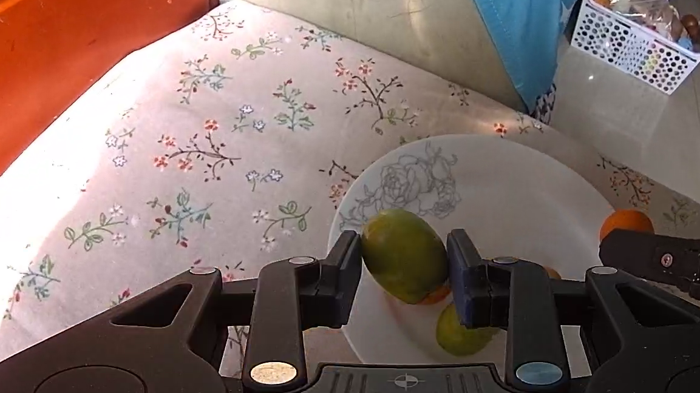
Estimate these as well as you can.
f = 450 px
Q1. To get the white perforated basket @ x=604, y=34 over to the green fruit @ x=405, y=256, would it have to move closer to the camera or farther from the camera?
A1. closer

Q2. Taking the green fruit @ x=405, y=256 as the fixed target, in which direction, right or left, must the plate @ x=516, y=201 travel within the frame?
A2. left

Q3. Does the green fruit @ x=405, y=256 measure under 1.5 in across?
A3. yes

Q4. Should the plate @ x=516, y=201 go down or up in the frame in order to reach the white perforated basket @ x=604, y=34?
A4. up

